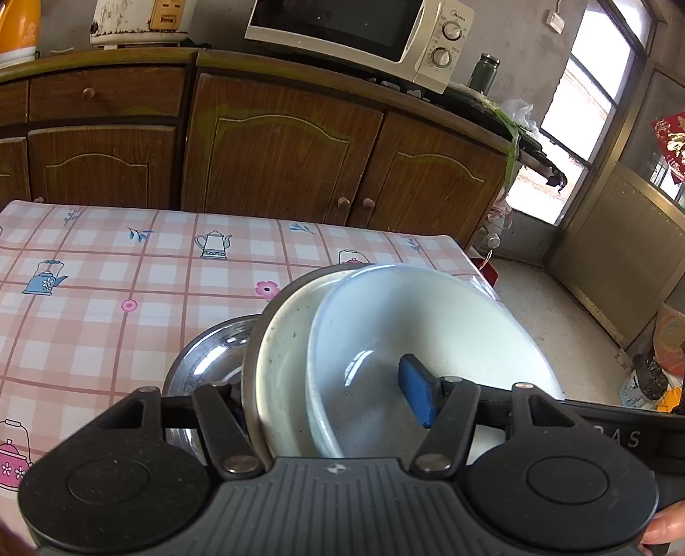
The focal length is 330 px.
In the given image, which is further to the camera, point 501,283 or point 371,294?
point 501,283

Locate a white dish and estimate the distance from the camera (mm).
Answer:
[283,369], 92 mm

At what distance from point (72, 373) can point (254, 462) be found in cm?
27.8

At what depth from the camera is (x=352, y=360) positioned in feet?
0.45

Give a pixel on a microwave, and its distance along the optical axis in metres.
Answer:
(362, 25), 0.508 metres

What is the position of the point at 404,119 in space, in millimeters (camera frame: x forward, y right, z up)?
(594, 125, 320)

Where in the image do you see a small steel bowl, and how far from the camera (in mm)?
[213,357], 261 mm

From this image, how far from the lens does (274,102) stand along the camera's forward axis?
518 mm

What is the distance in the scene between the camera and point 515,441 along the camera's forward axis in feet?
0.20

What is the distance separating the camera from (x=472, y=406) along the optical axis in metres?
0.08

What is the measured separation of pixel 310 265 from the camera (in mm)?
446

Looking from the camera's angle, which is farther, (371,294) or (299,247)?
(299,247)

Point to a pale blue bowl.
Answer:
[427, 335]

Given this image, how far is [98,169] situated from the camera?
0.49 metres

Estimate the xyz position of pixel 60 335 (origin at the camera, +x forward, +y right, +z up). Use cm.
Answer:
(23.0, -28.2, -5.3)

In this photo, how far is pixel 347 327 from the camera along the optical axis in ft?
0.43

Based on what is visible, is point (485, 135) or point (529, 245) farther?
point (529, 245)

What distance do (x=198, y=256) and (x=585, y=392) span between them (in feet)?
5.11

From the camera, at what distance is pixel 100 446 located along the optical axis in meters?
0.05

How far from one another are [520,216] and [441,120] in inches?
55.73

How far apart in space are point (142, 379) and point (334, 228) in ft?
1.28
